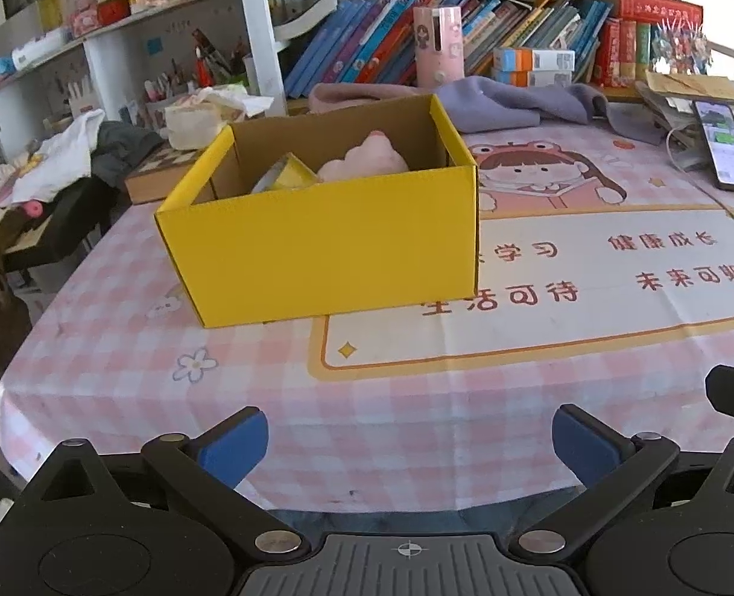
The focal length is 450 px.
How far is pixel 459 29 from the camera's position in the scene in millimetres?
647

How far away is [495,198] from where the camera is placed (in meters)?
0.487

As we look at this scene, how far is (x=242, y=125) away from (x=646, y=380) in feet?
1.523

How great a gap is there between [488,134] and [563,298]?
15.62 inches

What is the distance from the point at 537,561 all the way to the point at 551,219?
0.438 m

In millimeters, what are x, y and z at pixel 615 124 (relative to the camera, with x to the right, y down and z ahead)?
(401, -289, 618)

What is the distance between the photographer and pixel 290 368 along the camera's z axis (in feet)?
1.085

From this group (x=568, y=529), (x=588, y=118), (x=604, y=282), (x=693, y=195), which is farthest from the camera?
(x=588, y=118)

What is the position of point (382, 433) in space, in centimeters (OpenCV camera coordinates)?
(1.0, 9.7, 31.5)

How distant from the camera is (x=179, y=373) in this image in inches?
13.44

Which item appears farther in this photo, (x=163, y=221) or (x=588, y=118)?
(x=588, y=118)

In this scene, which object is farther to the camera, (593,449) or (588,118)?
(588,118)

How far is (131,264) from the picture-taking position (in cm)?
49.1

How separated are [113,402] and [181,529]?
13.17 inches

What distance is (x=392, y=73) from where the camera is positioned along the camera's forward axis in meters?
0.766

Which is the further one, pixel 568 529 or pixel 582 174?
pixel 582 174

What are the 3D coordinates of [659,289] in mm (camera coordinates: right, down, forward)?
(254, -8, 334)

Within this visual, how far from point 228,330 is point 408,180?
0.648 feet

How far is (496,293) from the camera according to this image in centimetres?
36.2

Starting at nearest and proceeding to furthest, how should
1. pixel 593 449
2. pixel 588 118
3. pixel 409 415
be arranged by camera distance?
pixel 593 449 → pixel 409 415 → pixel 588 118

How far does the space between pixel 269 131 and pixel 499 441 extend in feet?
1.280

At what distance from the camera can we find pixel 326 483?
1.211ft

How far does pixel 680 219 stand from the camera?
0.414m
